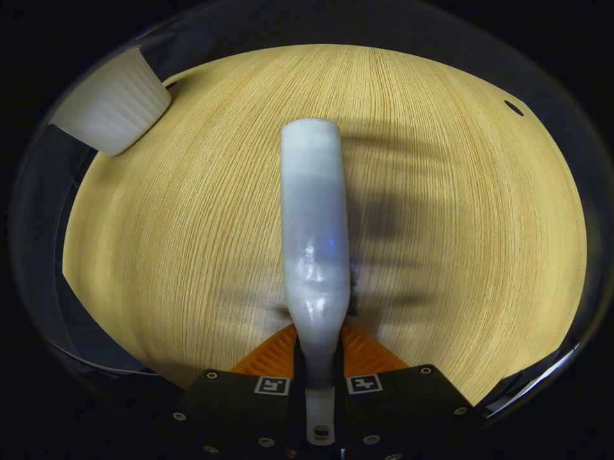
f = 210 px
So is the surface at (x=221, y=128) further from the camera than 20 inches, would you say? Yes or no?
No

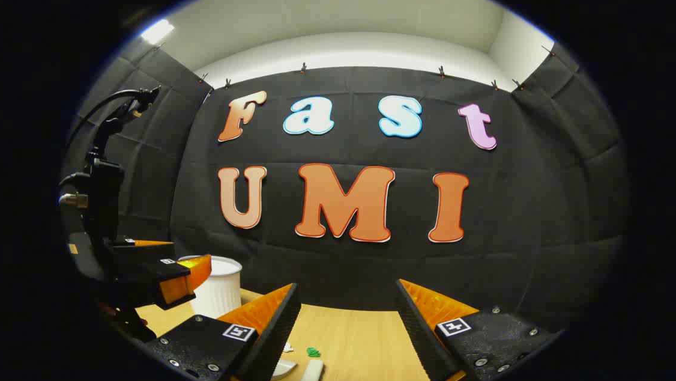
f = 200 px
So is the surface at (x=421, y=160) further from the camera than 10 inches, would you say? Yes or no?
Yes

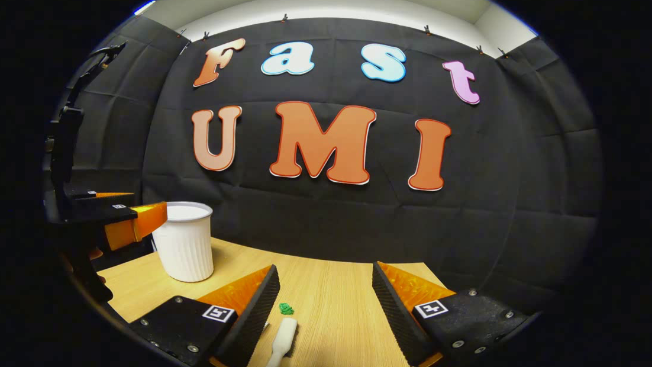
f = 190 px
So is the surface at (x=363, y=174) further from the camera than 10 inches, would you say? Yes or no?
Yes

